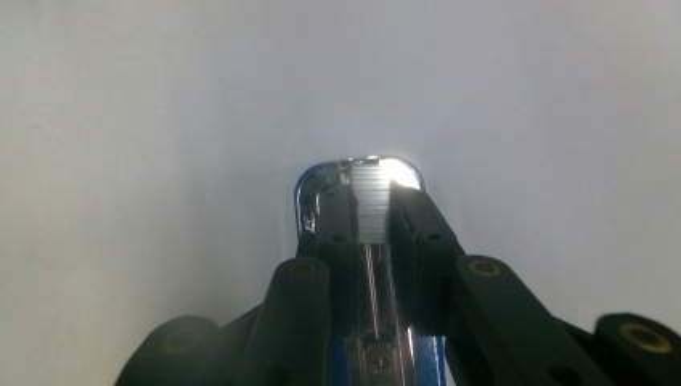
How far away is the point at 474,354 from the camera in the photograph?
0.060 meters

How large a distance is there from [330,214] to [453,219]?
86mm

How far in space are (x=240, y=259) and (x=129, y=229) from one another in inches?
2.18

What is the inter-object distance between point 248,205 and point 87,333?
0.305 ft

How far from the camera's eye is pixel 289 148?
0.164m

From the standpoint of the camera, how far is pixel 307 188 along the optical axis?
0.146 metres

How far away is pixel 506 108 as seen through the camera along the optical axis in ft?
0.527

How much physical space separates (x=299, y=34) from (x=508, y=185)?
0.400 feet

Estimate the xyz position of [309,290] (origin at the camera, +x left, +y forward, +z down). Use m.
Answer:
(0.006, 0.064, 0.018)

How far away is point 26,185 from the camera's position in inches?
6.63

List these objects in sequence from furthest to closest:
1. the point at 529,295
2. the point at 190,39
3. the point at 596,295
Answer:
the point at 190,39 > the point at 596,295 > the point at 529,295

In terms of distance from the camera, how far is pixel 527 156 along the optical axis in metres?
0.157

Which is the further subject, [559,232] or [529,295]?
[559,232]

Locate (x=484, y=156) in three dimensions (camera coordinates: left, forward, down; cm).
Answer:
(-6.5, 15.8, -1.6)

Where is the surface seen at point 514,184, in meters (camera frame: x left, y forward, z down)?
(-0.078, 0.156, -0.004)

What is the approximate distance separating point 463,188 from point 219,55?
134mm

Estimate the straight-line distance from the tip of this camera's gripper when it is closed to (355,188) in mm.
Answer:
10

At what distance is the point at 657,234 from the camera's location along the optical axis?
14.9 centimetres

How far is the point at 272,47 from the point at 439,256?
0.460 feet

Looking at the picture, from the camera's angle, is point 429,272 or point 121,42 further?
point 121,42

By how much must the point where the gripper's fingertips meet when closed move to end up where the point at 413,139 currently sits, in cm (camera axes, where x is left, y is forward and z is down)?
(-2.5, 4.9, -3.1)

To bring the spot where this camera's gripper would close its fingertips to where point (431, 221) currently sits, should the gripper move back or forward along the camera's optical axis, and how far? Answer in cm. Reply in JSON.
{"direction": "back", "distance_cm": 2.9}

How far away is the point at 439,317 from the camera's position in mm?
77

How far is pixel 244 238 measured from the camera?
0.159m

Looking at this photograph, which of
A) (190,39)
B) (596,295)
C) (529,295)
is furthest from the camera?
(190,39)

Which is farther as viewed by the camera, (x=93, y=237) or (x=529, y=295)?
(x=93, y=237)

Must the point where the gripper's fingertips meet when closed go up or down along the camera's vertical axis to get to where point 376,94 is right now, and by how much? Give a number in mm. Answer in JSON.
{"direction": "up", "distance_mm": 53}
